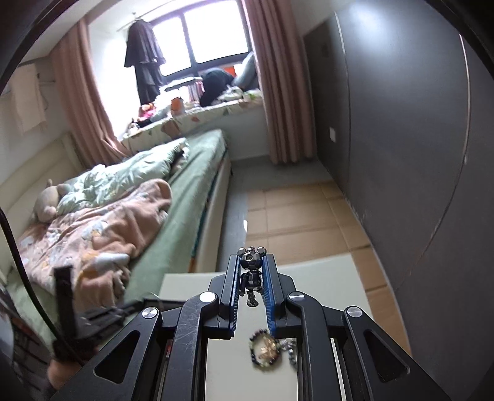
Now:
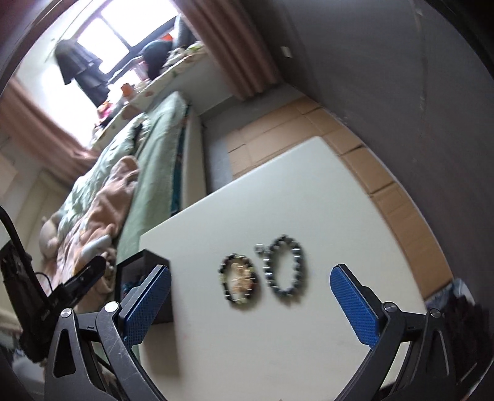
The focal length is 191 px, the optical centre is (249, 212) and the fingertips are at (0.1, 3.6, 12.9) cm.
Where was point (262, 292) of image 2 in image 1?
[282, 363]
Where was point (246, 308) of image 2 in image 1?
[267, 372]
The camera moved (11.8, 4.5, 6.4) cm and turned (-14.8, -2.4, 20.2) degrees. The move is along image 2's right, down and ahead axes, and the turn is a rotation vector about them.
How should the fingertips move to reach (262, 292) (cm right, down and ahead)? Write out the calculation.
In image 1: (282, 363)
Lens distortion: too large to triangulate
Depth by eye ≈ 21.7 cm
Right of the camera ≈ 1.5 cm
Down from the camera ≈ 9.7 cm
From the fingertips = (right, down, depth) - fingertips = (1.5, 9.7, 21.7) - (0.1, 3.6, 12.9) = (1.4, 6.1, 8.8) cm
Between the fingers? no
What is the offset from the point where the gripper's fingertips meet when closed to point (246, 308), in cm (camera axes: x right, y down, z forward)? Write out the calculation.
In image 1: (267, 372)
Lens distortion: too large to triangulate
Depth by eye ≈ 21.4 cm
Right of the camera ≈ -0.4 cm
Down from the camera ≈ 11.9 cm
From the fingertips = (right, down, depth) - fingertips = (-0.4, 11.9, 21.4) - (0.1, 3.6, 12.9) = (-0.5, 8.3, 8.5) cm
Between the fingers? no
